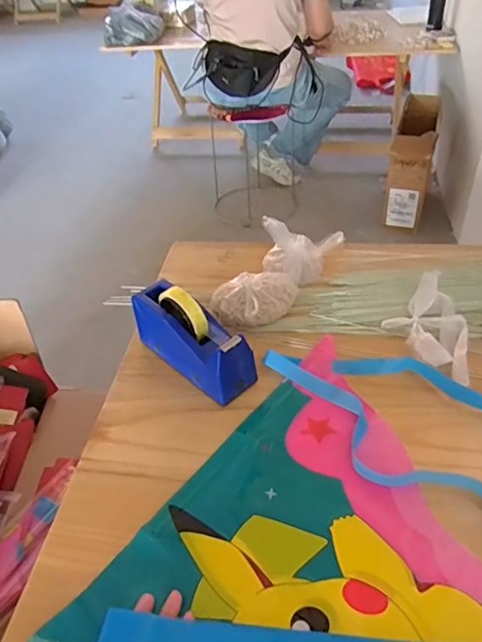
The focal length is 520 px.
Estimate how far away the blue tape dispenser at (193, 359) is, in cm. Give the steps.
Edge pixels: (132, 295), (250, 386)
Actual size: about 22.1 cm
Apparent size = sqrt((250 - 132)^2 + (386 - 295)^2) = 149 px
Distance = focal length * actual size / apparent size = 520 * 22.1 / 149 = 77.1 cm
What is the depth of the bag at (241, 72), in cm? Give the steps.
Edge pixels: (204, 47), (290, 52)
Actual size: about 29.5 cm
Apparent size = sqrt((290 - 204)^2 + (52 - 47)^2) = 86 px
Distance = focal length * actual size / apparent size = 520 * 29.5 / 86 = 178.4 cm
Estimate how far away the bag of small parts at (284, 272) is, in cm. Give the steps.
Edge pixels: (210, 310), (343, 233)
Actual size: about 26.6 cm
Apparent size = sqrt((343 - 210)^2 + (310 - 233)^2) = 154 px
Distance = focal length * actual size / apparent size = 520 * 26.6 / 154 = 89.8 cm
